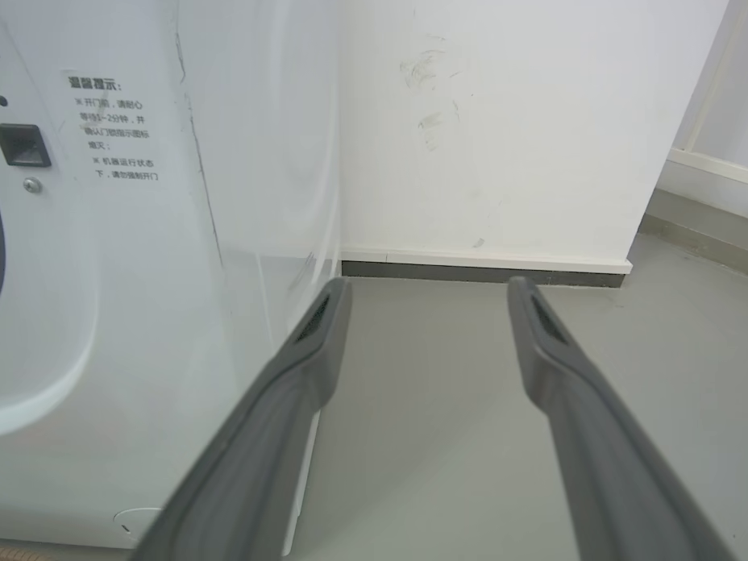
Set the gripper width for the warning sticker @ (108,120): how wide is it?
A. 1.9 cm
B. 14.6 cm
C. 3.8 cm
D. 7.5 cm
C
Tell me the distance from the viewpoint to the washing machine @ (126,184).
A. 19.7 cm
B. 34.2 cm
A
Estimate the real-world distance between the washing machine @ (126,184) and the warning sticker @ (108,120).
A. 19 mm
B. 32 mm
B
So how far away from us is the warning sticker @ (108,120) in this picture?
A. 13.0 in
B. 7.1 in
B
